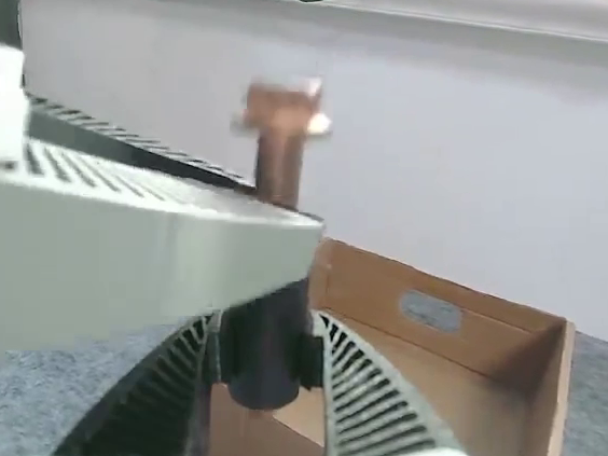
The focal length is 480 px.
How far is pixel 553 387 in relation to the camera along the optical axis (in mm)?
273

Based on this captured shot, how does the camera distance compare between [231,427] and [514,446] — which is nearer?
[231,427]

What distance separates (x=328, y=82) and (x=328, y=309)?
0.786 ft

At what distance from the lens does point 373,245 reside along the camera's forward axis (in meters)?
0.534

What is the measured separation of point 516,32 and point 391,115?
0.131 meters

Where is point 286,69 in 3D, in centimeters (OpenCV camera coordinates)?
(-1.9, -17.0, 52.5)

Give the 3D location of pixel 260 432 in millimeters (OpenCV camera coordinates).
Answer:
(-20, 95, 226)

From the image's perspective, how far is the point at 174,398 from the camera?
9.2cm

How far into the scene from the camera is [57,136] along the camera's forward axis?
0.106 m

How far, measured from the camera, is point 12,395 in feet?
0.949

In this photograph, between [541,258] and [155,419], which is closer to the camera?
[155,419]

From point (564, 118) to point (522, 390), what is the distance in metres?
0.232

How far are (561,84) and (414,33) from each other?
0.137 metres

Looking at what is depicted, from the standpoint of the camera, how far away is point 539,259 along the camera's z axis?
45.4 cm

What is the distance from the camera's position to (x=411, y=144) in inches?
19.02

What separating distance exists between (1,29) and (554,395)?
2.605 feet

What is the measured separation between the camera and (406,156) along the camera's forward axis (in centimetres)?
48.9

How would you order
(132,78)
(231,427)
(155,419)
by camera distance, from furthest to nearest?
(132,78) > (231,427) > (155,419)

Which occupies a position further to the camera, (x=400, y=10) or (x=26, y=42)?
(x=26, y=42)

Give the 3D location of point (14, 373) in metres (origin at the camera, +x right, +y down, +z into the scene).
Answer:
(-0.178, 0.089, 0.306)

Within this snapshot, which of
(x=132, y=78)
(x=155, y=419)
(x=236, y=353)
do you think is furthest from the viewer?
(x=132, y=78)

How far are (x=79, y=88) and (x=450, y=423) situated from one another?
63.1cm

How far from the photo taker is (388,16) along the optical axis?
459 mm
